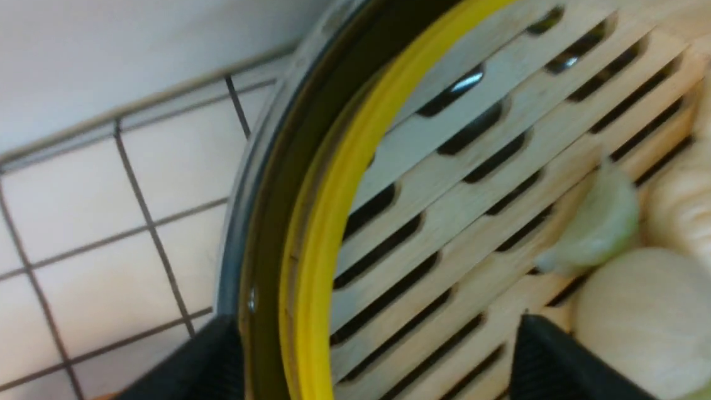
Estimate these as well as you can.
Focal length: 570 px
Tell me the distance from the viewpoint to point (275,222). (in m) 0.142 m.
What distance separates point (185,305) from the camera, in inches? 8.8 in.
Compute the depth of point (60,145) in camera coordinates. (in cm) 21.9 cm.
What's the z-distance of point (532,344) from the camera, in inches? 4.1 in.
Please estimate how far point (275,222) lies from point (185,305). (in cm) 10.2 cm.
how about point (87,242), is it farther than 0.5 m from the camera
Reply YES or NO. NO.
